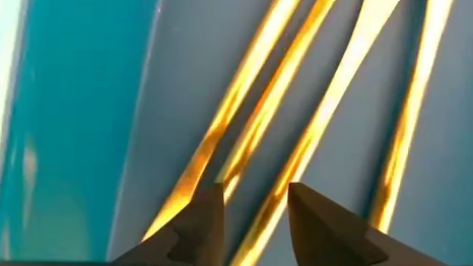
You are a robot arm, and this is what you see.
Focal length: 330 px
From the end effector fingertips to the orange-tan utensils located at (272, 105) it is 3.5 cm.
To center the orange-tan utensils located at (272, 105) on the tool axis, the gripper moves 0.8 cm to the right and 2.5 cm up.
